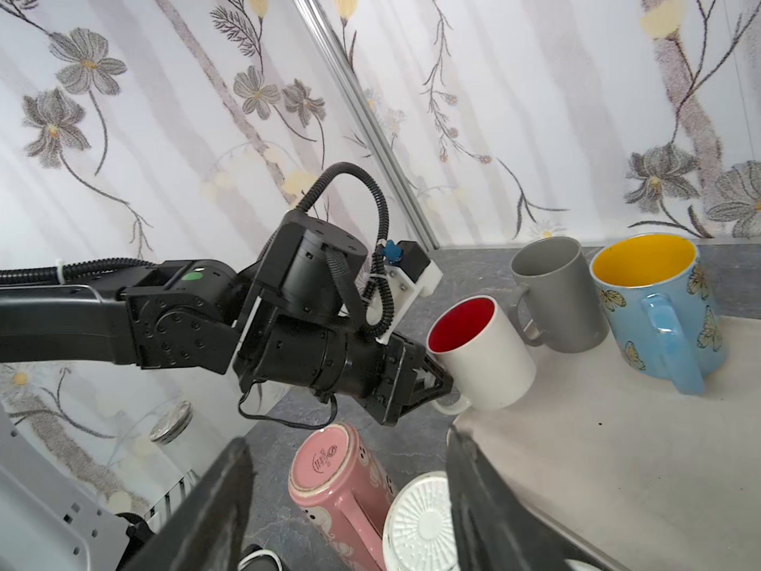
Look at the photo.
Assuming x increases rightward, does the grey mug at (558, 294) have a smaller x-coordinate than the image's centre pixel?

no

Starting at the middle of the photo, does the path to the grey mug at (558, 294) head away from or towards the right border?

towards

